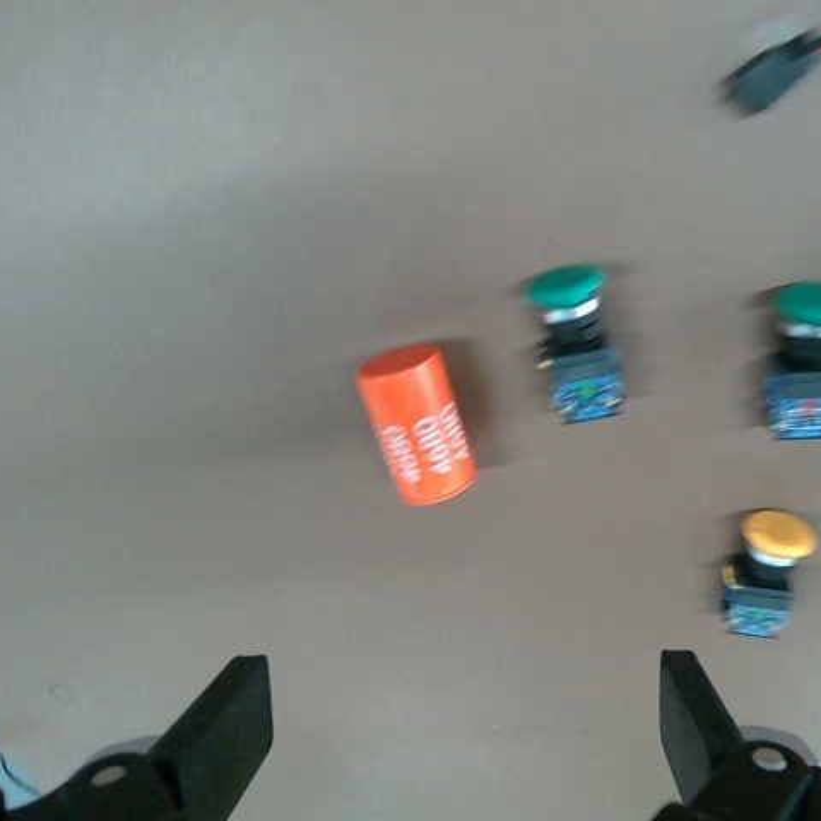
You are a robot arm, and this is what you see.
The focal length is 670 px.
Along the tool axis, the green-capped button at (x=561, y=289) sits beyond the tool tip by 176 millimetres.
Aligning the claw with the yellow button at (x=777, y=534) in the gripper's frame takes 166 millimetres to the right and 26 millimetres down.
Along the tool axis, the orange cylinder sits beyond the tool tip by 190 millimetres.
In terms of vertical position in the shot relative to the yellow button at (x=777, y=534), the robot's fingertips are further down.
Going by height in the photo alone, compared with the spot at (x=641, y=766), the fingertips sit higher.
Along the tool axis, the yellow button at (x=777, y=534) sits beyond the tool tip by 222 millimetres.
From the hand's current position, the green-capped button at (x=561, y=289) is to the right.
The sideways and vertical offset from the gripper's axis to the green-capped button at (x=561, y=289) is 35 millimetres to the right and 111 millimetres up.
